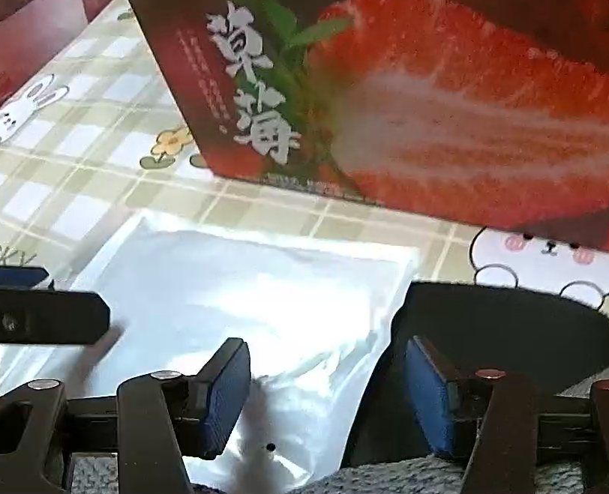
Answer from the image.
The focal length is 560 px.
Pixel column 187, row 49 is further than pixel column 518, row 444 by how much?
Roughly 17.5 centimetres

Distance, the red strawberry box located at column 503, row 85 to pixel column 107, row 201?
Roughly 25.0 centimetres

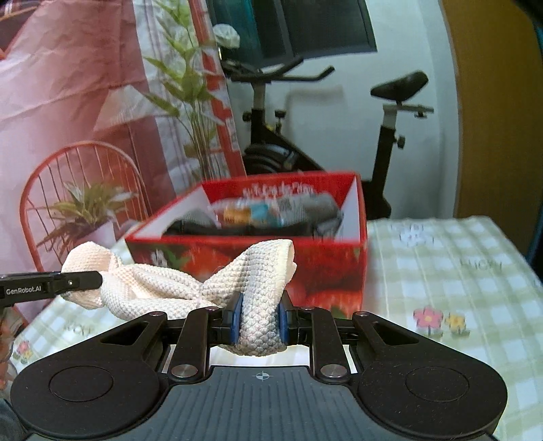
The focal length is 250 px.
The potted plant located at column 85, row 210 is further than the table located at column 458, row 282 by how much?
Roughly 29.4 centimetres

Distance, the exercise bike located at column 390, row 136 to the cloth located at column 163, row 288?
Roughly 96.0 centimetres

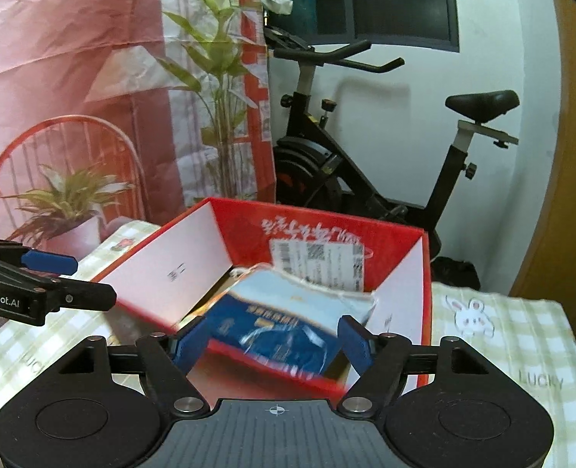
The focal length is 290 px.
Pixel column 209, row 262 is further than the red cardboard box located at column 427, row 292 by how much?
Roughly 18.1 centimetres

Distance, the soft blue-and-pale-blue packet located at column 287, row 315 to the exercise bike located at column 352, row 170?
Roughly 80.3 centimetres

